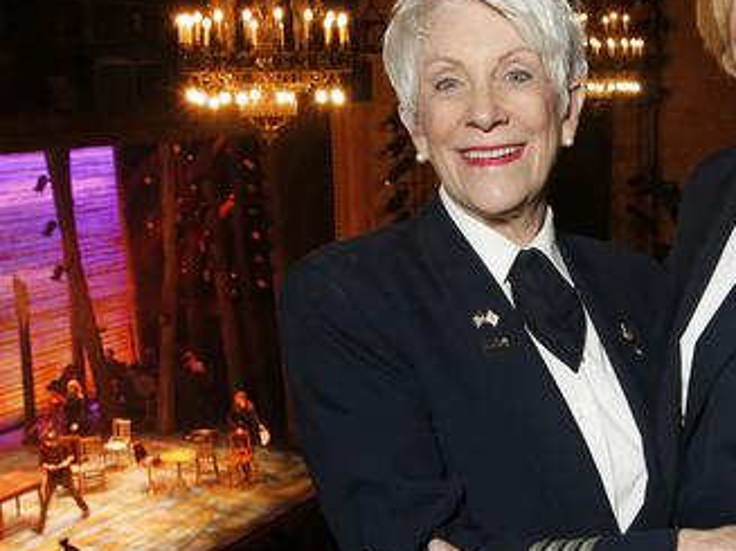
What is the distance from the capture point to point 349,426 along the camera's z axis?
142 centimetres

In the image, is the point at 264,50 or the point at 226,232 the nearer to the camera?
the point at 264,50

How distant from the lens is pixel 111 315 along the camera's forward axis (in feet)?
45.6

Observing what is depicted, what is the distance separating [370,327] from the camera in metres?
1.45

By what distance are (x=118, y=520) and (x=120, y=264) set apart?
425 cm

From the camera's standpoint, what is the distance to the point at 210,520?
1044 centimetres

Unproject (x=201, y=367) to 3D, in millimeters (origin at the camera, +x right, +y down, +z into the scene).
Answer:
(-1874, 1038, 12578)

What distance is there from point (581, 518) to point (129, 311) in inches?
512

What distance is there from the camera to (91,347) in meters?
13.2

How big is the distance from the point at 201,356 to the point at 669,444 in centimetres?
1204

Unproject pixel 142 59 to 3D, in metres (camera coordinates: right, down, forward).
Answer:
(-1.87, -1.80, 9.35)

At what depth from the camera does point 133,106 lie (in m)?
9.30

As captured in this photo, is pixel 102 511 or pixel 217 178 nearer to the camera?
pixel 102 511

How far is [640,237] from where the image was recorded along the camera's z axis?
1233cm

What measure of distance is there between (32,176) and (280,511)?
5.16 m

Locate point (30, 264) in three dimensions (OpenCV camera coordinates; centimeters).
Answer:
(-398, -13, 1314)

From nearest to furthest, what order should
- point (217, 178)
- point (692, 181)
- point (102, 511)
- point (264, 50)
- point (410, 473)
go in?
point (410, 473)
point (692, 181)
point (264, 50)
point (102, 511)
point (217, 178)

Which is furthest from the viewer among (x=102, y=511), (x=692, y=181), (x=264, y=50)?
(x=102, y=511)

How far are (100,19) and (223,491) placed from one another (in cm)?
489

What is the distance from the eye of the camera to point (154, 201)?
44.8 feet

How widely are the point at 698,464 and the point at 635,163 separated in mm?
11087

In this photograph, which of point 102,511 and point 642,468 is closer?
point 642,468

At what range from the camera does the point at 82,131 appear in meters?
8.88
